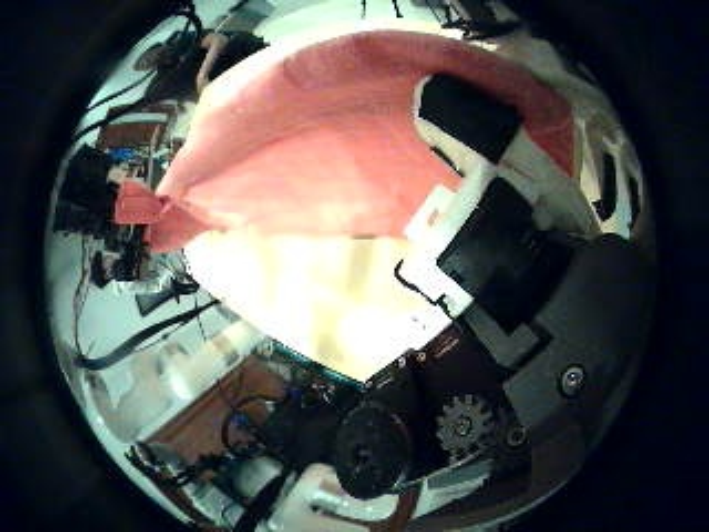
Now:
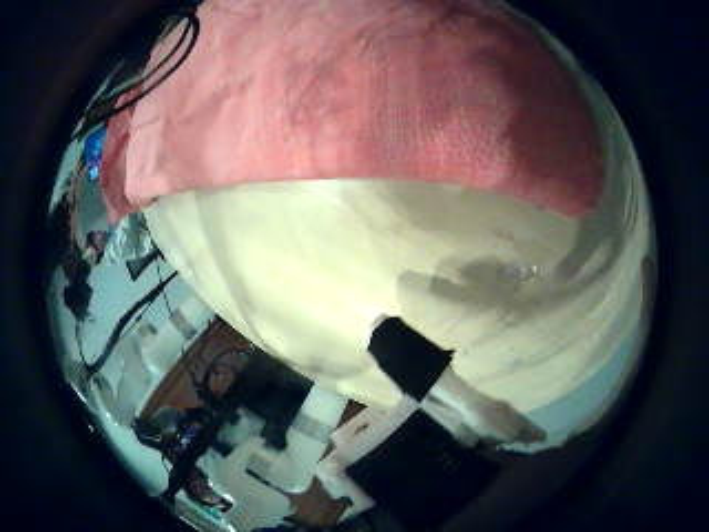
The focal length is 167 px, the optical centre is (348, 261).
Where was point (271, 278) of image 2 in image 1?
[395, 240]
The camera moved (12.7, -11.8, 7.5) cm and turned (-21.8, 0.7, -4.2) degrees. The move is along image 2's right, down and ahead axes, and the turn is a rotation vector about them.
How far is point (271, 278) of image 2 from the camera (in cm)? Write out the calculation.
Match in image 1: (395, 240)
Lens distortion: small
With the camera's turn undone = (395, 240) rotated by (21.8, -0.7, 4.2) degrees = (403, 173)
Parallax in x = 403 - 271 = 132 px
Pixels from centre = 403 - 348 = 55 px
Depth = (focal length * move right - pixels from centre * move ahead) / parallax = (167 * 12.7 - 55 * 7.5) / 132 = (2120.9 - 412.5) / 132 = 1708.4 / 132 = 12.9 cm
